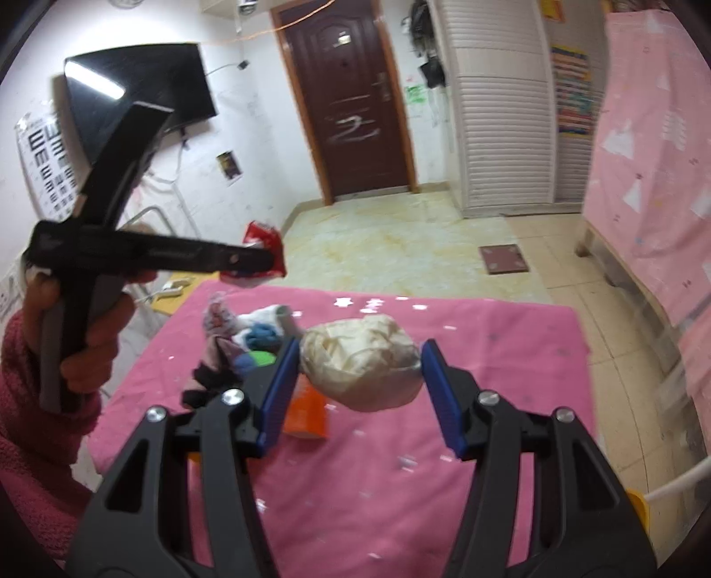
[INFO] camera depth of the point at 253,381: 8cm
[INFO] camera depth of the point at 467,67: 117cm
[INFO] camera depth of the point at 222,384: 22cm
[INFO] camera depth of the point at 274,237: 21cm
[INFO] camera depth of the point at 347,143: 220cm
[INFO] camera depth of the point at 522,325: 24cm
